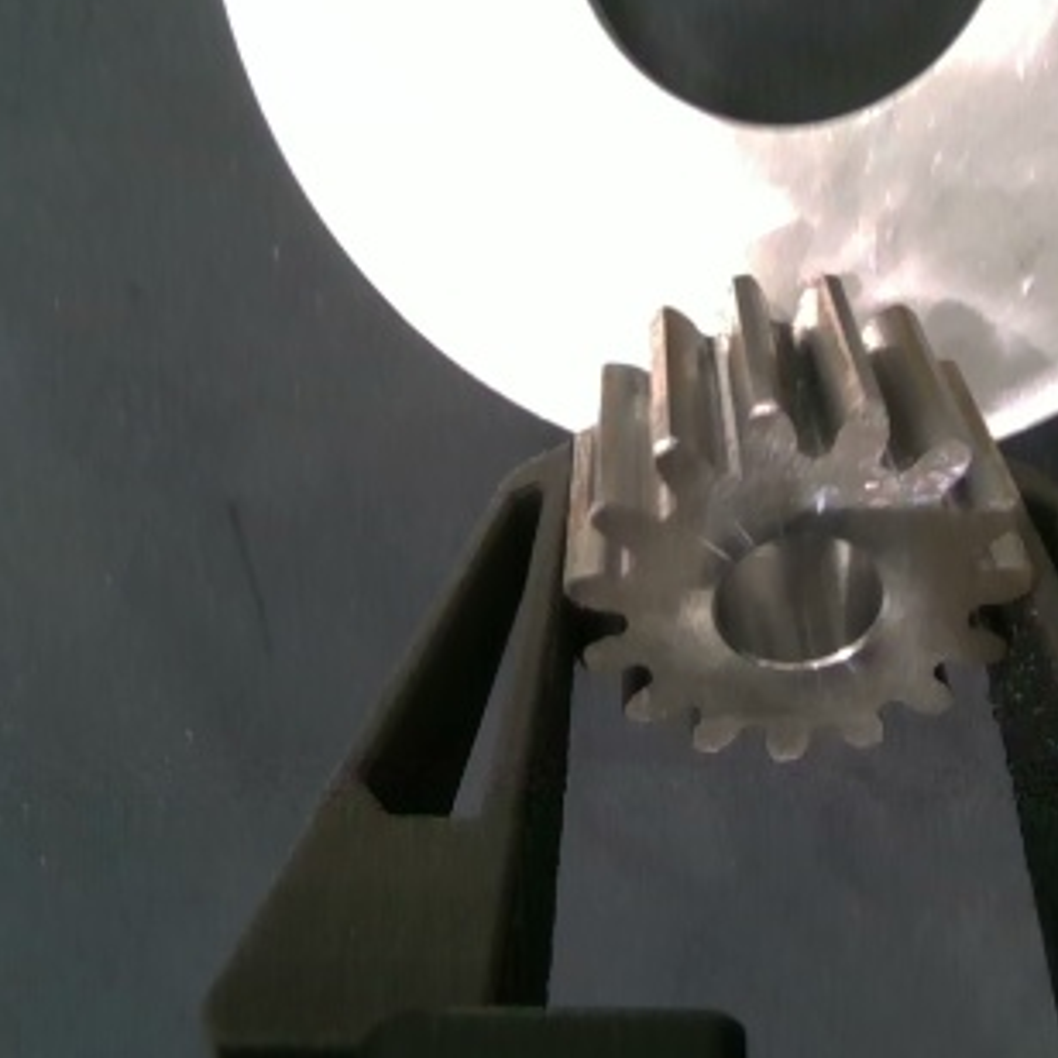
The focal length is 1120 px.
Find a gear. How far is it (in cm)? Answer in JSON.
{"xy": [798, 506], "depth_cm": 9.5}
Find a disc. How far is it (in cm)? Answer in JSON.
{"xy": [1049, 197], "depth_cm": 13.7}
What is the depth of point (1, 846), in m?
0.199
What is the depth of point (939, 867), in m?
0.180
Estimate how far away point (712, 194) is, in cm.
14.0
